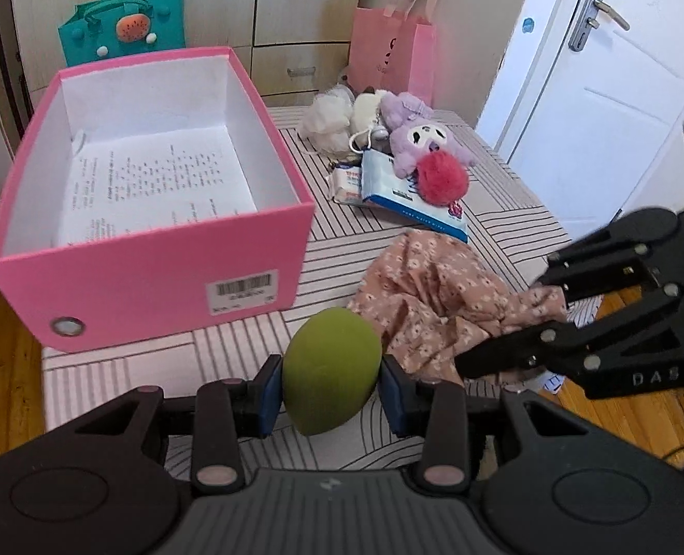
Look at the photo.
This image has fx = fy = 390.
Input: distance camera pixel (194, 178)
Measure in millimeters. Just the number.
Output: 375
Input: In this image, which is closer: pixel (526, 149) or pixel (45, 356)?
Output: pixel (45, 356)
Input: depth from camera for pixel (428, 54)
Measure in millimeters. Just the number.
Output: 797
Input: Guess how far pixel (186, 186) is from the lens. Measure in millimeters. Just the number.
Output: 366
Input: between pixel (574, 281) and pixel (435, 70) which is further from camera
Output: pixel (435, 70)
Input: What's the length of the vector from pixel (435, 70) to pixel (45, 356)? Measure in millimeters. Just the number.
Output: 966
